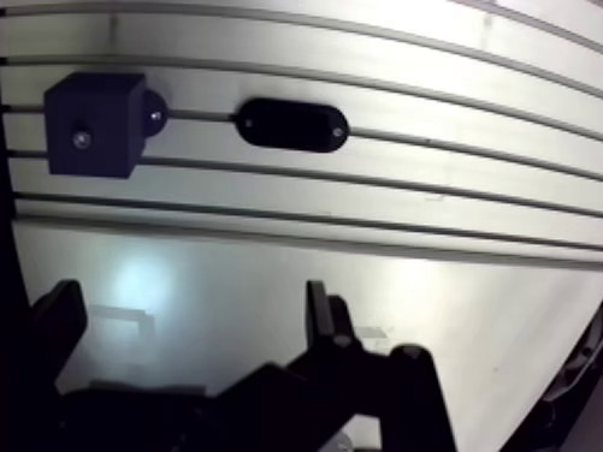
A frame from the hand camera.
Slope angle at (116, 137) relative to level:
3°
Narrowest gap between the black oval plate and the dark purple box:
3.2 inches
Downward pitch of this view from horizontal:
61°
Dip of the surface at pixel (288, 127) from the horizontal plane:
11°
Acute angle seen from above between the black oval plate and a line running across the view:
7°
